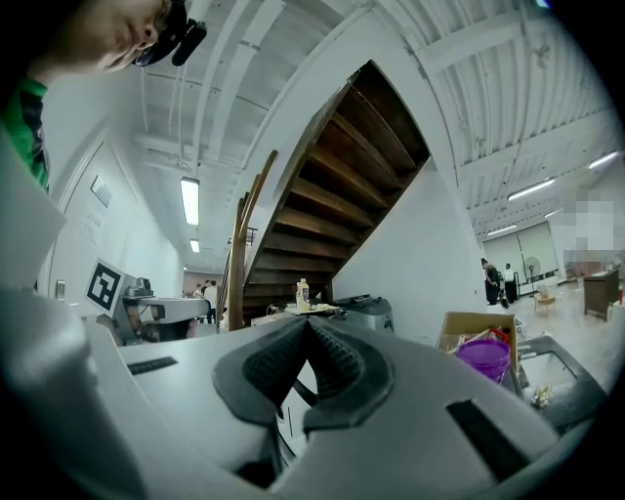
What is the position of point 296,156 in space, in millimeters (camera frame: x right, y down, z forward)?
(-102, -632, 937)

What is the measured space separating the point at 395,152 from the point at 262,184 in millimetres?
1327

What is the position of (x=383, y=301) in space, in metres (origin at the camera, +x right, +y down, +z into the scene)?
(0.690, 0.519, 1.276)

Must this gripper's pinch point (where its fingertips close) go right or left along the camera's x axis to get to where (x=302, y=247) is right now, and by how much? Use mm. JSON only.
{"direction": "left", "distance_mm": 85}

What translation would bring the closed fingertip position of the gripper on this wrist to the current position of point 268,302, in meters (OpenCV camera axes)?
(-0.589, 0.719, 1.830)

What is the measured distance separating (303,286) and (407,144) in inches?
67.75

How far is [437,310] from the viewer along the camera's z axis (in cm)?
113.2

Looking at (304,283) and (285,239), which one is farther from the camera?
(285,239)

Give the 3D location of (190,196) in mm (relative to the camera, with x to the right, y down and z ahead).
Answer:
(-1463, -612, 1457)

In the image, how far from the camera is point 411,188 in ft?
4.757

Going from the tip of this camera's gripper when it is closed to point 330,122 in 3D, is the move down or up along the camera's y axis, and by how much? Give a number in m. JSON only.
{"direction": "up", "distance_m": 0.874}

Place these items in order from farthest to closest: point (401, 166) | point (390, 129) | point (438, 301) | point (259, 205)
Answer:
point (259, 205) > point (401, 166) > point (438, 301) > point (390, 129)

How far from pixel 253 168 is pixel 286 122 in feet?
1.984

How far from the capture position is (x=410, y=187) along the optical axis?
145.5cm

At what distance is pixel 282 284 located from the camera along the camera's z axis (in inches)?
78.86

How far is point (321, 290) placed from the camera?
7.676 ft

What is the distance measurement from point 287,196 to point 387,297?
1.512 meters

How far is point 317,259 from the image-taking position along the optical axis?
1.955 m

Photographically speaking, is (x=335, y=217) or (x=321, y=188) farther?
(x=335, y=217)

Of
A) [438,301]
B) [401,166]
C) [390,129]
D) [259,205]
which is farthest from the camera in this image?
[259,205]

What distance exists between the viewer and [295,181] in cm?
98.7

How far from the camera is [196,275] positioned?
491.9 centimetres

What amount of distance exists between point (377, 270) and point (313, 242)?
33.32 inches

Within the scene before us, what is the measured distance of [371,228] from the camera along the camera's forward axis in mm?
1762

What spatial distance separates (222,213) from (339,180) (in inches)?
91.25

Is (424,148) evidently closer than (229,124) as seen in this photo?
No

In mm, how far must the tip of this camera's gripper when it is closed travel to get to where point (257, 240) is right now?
1316
